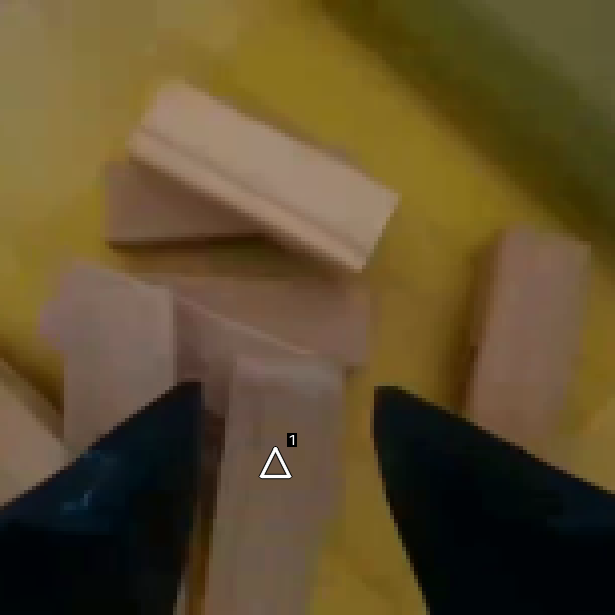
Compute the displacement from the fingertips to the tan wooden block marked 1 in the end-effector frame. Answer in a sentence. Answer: The tan wooden block marked 1 is 0.2 centimetres to the left, 2.9 centimetres down and 2.1 centimetres forward.
